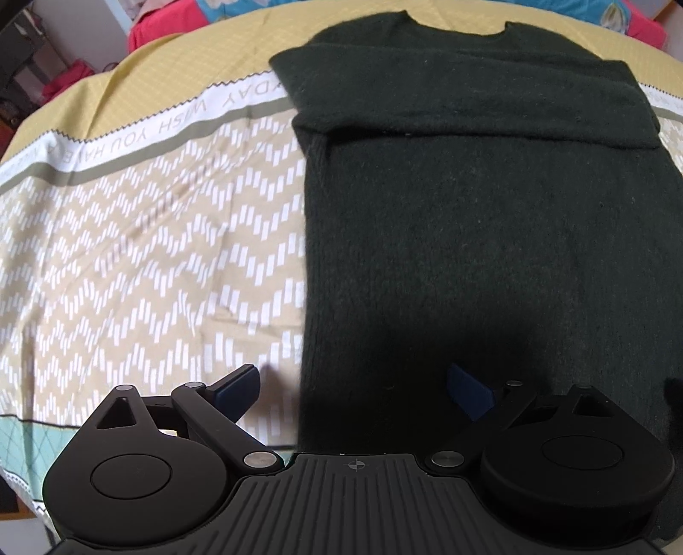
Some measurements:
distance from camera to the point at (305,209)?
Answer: The camera is 20.3 cm from the point at (305,209).
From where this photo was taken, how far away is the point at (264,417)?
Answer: 15.8 cm or so.
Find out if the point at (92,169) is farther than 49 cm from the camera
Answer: No
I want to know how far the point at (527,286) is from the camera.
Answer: Somewhere near 16.6 cm.
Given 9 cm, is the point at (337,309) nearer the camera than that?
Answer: No
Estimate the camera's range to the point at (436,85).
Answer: About 21.8 cm from the camera.
